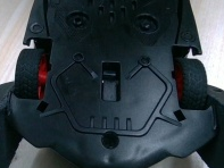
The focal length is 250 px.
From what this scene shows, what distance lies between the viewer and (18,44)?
14.0 centimetres

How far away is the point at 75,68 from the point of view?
0.077 metres

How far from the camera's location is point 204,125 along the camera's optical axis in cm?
7.8

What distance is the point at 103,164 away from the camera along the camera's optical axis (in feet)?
0.219

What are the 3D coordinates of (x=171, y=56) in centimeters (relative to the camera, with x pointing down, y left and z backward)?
(-0.9, -1.9, -8.2)

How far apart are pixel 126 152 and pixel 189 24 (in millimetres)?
49

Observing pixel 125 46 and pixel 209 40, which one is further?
pixel 209 40

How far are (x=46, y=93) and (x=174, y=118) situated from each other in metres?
0.039

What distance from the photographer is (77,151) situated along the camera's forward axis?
68mm

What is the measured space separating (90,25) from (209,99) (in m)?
0.046

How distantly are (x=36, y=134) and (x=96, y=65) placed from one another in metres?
0.028

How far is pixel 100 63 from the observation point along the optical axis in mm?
79

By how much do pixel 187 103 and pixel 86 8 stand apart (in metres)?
0.046

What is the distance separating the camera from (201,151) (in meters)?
0.100

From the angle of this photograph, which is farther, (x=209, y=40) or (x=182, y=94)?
(x=209, y=40)

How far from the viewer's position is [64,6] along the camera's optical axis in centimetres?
8.6

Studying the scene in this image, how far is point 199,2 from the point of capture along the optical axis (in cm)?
15.3

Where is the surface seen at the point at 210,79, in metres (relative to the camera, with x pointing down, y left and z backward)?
(-0.002, -0.048, -0.128)

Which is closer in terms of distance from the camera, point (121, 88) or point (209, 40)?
point (121, 88)

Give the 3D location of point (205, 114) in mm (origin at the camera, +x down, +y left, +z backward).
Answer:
(9, -28, -80)

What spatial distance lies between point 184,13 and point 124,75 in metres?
0.034
